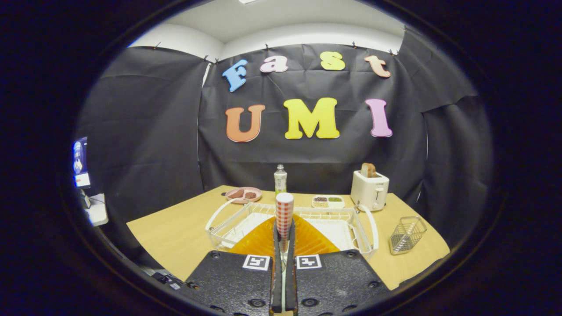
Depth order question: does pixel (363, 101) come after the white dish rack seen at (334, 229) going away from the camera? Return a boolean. true
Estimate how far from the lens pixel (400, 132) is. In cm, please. approx. 73.8 centimeters
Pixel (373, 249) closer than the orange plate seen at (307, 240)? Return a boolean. false
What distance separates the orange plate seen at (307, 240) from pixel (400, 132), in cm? approx. 108.2 centimeters
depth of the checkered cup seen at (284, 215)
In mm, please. approx. 103 millimeters
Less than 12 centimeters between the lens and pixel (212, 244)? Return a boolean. false
